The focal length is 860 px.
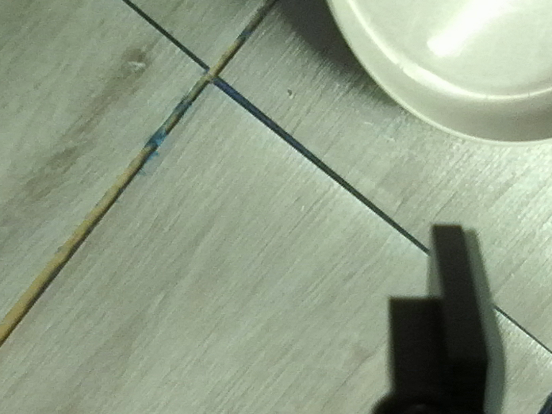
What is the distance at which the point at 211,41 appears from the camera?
0.36 meters

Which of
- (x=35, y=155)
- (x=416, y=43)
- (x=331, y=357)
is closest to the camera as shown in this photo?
(x=35, y=155)

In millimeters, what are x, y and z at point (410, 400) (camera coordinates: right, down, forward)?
(17, 25, 106)

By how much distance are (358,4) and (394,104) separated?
0.176 ft

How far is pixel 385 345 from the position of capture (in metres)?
0.46

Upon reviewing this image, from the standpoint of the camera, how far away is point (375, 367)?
0.46m

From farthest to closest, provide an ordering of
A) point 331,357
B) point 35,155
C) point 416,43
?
point 331,357 > point 416,43 > point 35,155

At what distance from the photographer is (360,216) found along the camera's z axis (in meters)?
0.42

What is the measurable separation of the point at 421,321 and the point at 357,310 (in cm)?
31.6

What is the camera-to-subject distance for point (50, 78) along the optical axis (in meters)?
0.35

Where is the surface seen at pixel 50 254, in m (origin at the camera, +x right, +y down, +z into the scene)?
(-0.094, 0.020, 0.373)

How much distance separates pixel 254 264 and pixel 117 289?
0.210ft

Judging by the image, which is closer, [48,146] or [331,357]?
[48,146]

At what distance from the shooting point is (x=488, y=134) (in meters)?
0.40

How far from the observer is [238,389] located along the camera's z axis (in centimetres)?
43.2

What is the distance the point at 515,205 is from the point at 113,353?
220 millimetres

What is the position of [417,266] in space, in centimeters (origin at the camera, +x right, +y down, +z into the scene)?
(7.5, 3.2, 44.4)

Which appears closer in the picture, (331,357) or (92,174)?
(92,174)

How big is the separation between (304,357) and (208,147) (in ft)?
0.42

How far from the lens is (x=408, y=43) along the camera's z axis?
1.273ft

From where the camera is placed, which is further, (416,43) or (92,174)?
(416,43)

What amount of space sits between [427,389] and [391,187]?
31.6cm

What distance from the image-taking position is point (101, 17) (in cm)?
34.4
